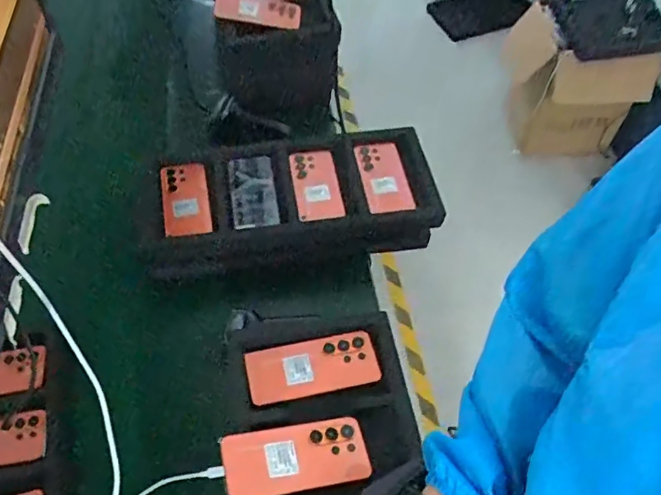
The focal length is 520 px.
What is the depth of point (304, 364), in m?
0.687
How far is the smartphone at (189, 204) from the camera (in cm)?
89.1
